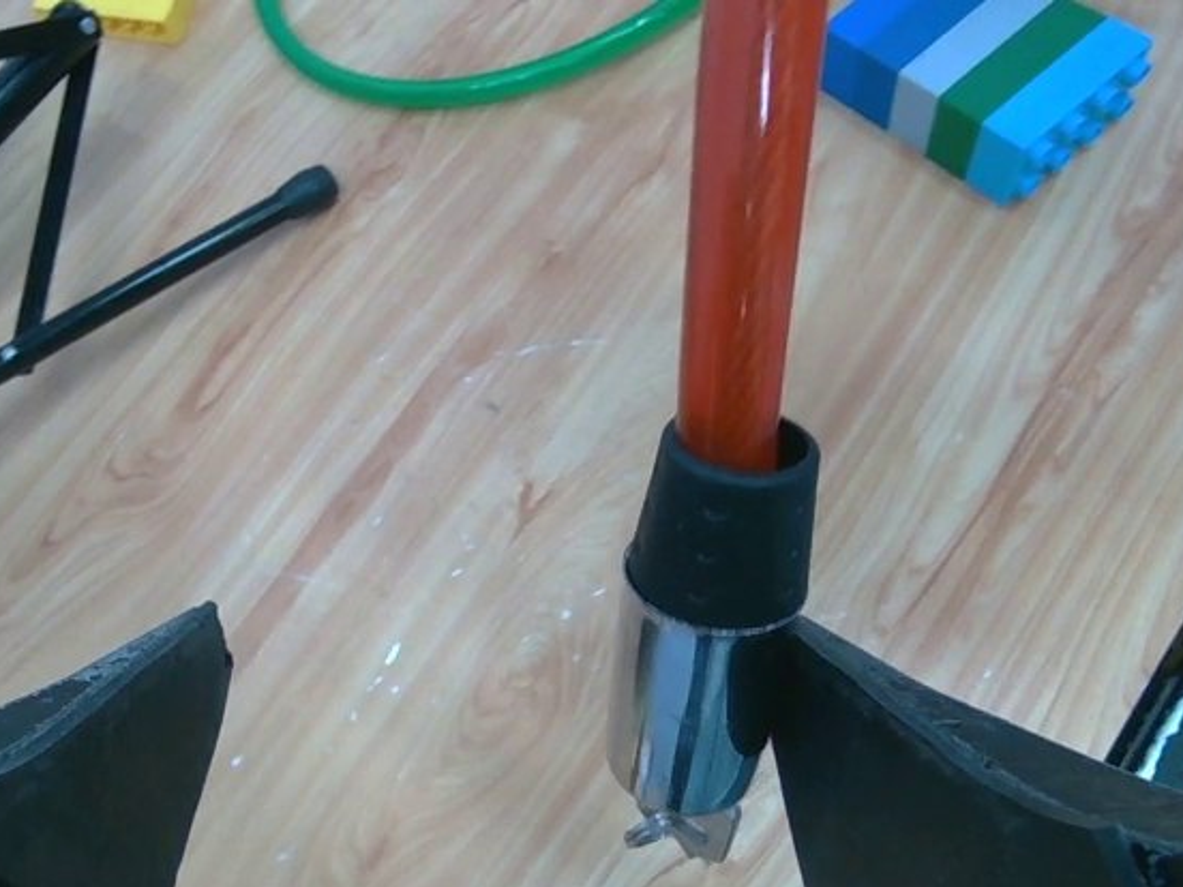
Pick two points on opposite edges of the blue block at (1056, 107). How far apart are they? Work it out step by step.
Real span ~ 3.1 cm
Endpoints: (1033, 81), (1088, 144)
Apparent span = sqrt((1088 - 1033)**2 + (144 - 81)**2) = 84 px
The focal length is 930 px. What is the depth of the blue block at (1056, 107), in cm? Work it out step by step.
Distance = focal length * real span / apparent span = 930 * 3.1 / 84 = 34.3 cm
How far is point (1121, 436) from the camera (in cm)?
31.2
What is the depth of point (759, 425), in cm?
10.9
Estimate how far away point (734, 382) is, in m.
0.107
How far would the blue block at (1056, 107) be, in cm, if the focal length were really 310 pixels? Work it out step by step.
Distance = focal length * real span / apparent span = 310 * 3.1 / 84 = 11.4 cm
